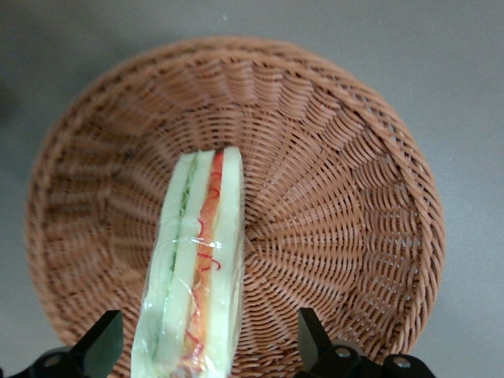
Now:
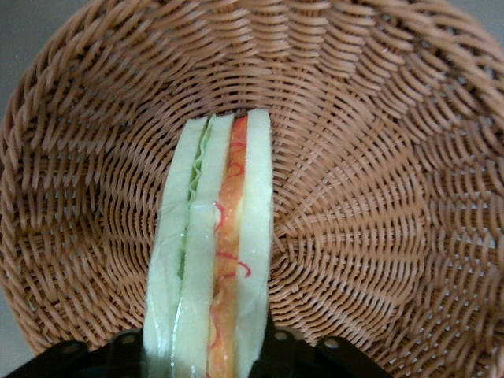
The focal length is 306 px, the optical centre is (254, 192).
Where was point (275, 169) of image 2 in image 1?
[247, 188]
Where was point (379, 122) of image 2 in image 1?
[324, 153]
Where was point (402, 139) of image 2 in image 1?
[342, 166]
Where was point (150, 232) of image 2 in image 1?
[149, 237]
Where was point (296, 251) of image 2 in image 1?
[264, 251]
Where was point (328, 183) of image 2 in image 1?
[287, 199]
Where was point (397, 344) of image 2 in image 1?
[343, 322]
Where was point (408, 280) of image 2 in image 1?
[350, 272]
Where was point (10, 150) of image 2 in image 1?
[45, 176]
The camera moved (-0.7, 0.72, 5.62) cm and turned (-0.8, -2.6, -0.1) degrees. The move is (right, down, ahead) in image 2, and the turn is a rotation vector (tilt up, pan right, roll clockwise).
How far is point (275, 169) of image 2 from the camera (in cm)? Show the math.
Match in image 1: (247, 188)
Lens distortion: small
Without the rotation = (247, 188) rotated by (0.8, 2.6, 0.1) degrees = (261, 184)
Shift in y = 184 - 169 = 15 px
Pixels from centre = 184 - 192 = -8 px
Depth = (focal length * move down - pixels from centre * move ahead) / shift = (306 * 0.72 - (-8) * 5.62) / 15 = (220.32 - (-44.96)) / 15 = 265.28 / 15 = 17.7 cm
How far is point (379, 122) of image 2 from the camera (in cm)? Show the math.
Match in image 1: (324, 153)
Lens distortion: small
Without the rotation = (324, 153) rotated by (0.8, 2.6, 0.1) degrees = (339, 148)
Shift in x = 339 - 379 = -40 px
Pixels from centre = 339 - 254 = 85 px
Depth = (focal length * move right - pixels from centre * move ahead) / shift = (306 * (-0.7) - 85 * 5.62) / (-40) = (-214.2 - 477.7) / (-40) = -691.9 / (-40) = 17.3 cm
